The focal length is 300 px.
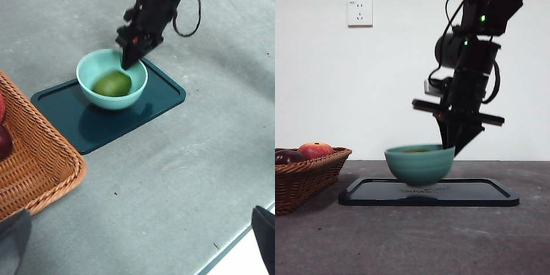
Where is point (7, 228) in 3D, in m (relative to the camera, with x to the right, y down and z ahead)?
(-0.045, 0.031, 0.104)

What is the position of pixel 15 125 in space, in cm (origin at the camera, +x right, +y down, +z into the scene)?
(-19.3, -1.9, 47.9)

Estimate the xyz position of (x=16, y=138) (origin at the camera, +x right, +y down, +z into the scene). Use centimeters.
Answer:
(-18.9, 0.2, 47.4)

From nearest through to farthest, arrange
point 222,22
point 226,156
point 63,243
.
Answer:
point 63,243 → point 226,156 → point 222,22

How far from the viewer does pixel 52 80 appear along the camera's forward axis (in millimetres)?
592

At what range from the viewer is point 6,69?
596 mm

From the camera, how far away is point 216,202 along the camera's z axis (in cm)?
45.0

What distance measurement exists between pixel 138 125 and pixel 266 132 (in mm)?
244

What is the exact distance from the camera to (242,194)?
0.465 metres

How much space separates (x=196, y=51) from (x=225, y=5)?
0.280 meters

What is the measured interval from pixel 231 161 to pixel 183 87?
0.194 metres

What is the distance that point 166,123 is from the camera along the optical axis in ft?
1.801

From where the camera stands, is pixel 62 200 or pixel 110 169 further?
pixel 110 169

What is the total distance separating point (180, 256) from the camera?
39.1 centimetres

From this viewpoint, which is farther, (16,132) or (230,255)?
(16,132)

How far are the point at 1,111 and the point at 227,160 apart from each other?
1.218ft

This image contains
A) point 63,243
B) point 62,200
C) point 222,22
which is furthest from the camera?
point 222,22

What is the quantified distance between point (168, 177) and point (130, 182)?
6.1 centimetres

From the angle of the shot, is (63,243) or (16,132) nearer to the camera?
(63,243)

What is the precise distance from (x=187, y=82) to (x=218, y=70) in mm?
97

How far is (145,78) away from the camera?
20.91 inches

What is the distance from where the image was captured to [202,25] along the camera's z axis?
0.795 metres

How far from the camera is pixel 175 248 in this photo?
15.66 inches
